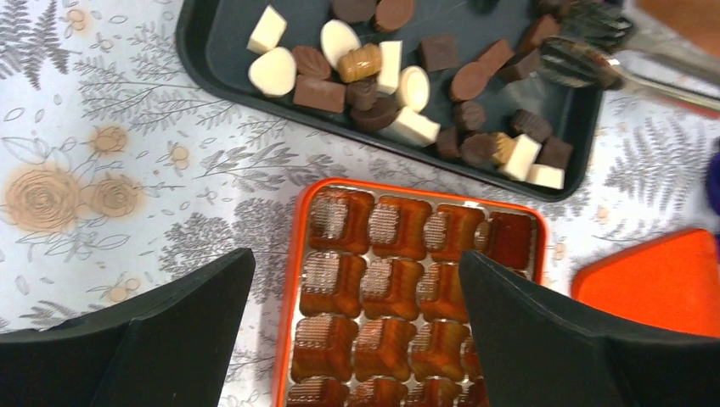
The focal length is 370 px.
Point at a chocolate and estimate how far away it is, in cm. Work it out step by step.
Pixel: (438, 48)
Endpoints: (420, 56), (455, 49)
Apparent size = √((455 - 420)² + (56 - 49)²) = 36 px
Real size ≈ 3.0 cm
Distance from the camera = focal length · real size / apparent size = 370 · 3.0 / 36 = 30.8 cm
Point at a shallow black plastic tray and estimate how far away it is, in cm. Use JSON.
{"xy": [216, 23], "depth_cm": 26.1}
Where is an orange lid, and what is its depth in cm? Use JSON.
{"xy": [653, 284], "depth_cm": 36.3}
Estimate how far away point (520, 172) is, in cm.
30.9
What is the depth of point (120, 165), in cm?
24.8
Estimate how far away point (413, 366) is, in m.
0.264
